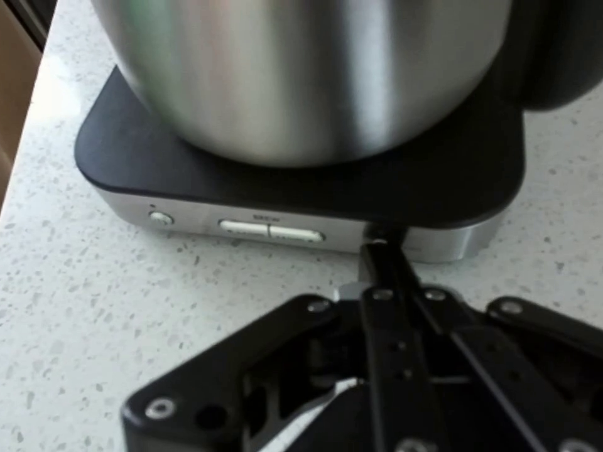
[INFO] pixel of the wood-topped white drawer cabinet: Not in frame.
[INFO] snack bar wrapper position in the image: Not in this picture.
[INFO] camera depth of the surface at x=210, y=123: 5.9 inches.
[INFO] the steel jug near x=298, y=82 depth value: 5.2 inches.
[INFO] counter pixel: x=78, y=326
